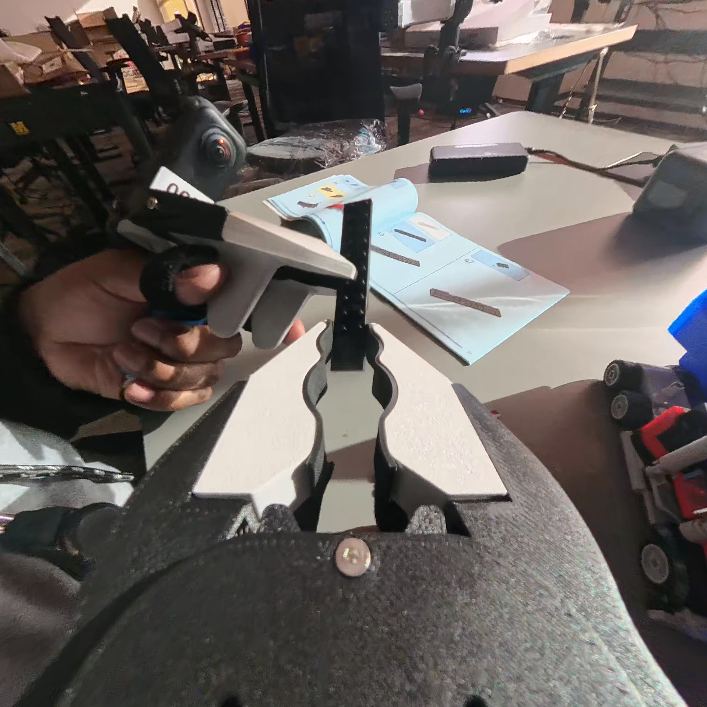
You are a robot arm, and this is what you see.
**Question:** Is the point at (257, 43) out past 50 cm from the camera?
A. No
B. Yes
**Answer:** B

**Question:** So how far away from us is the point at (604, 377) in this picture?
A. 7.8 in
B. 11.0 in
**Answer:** A

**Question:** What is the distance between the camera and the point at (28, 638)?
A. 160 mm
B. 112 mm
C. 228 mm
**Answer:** B

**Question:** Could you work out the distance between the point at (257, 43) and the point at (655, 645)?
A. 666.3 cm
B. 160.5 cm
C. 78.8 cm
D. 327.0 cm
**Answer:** B

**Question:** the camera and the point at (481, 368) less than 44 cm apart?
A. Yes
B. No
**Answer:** A

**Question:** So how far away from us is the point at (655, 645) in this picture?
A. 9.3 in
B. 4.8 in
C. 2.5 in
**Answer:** B

